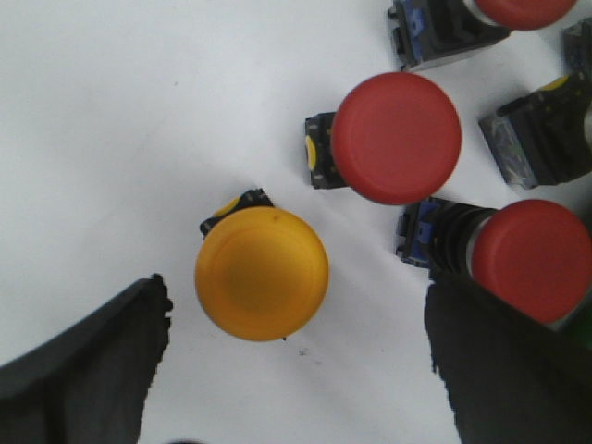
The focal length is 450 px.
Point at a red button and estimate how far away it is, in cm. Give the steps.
Position in the image: (395, 138)
Endpoints: (396, 73), (396, 203)
Apparent span = 203 - 73 = 130 px
Real span: about 3.7 cm
Depth = focal length * real span / apparent span = 450 * 3.7 / 130 = 12.8 cm
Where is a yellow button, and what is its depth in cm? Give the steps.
Position in the image: (262, 267)
Endpoints: (236, 336), (287, 212)
Apparent span = sqrt((287 - 236)^2 + (336 - 212)^2) = 134 px
Real span: about 3.8 cm
Depth = focal length * real span / apparent span = 450 * 3.8 / 134 = 12.8 cm
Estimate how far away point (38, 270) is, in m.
0.19
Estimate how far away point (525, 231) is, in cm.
13.5
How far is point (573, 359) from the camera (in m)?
0.07
